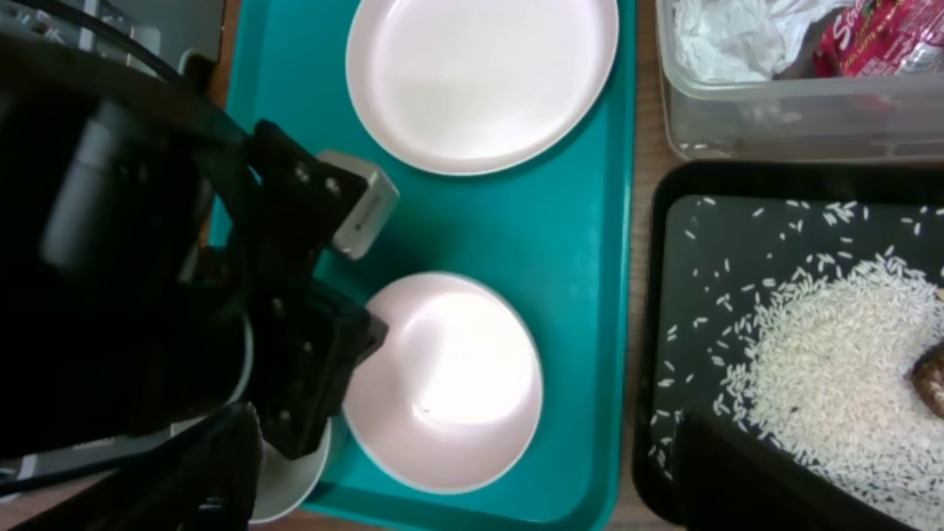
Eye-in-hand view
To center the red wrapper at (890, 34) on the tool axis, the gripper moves 22.7 cm to the right and 5.7 cm up.
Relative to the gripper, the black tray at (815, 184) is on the right.
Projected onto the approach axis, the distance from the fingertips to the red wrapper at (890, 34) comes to 22.7 cm.
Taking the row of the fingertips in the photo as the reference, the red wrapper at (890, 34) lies above it.
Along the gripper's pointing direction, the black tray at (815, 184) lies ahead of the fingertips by 20.0 cm.
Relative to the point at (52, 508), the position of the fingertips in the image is higher.
